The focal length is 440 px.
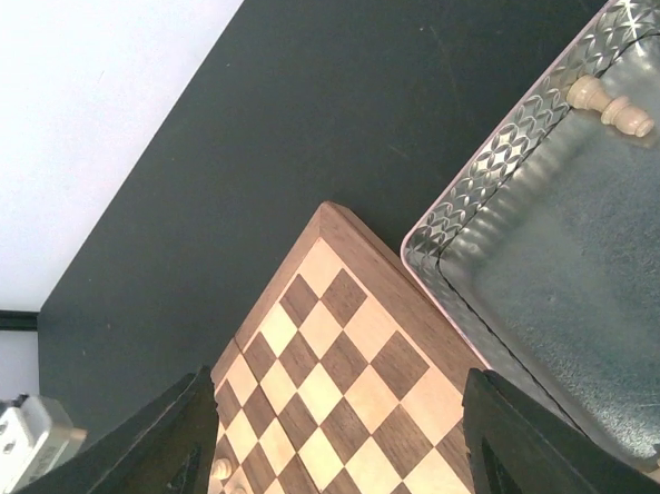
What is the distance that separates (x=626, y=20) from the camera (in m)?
0.205

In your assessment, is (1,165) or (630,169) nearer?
(630,169)

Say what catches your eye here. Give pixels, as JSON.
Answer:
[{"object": "clear tray", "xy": [499, 155]}]

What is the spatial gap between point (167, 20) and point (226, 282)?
34.0cm

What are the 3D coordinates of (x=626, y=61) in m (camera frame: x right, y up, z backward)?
(0.154, 0.096, -0.224)

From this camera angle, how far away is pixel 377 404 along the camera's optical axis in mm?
266

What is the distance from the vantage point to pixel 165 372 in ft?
1.569

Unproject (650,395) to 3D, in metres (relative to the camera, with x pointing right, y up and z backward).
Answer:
(0.145, -0.067, -0.196)

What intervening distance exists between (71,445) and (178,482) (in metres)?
0.216

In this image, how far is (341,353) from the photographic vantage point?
292 mm

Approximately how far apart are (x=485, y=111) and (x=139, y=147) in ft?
1.795

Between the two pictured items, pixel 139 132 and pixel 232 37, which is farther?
pixel 139 132

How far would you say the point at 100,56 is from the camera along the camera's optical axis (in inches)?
20.92

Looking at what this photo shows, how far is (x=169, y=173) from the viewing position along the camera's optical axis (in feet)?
1.820

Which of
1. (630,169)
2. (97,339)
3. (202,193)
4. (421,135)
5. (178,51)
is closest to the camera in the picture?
(630,169)

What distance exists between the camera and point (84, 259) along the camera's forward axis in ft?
2.321

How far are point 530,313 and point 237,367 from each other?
23.1 cm

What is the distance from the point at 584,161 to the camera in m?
0.232
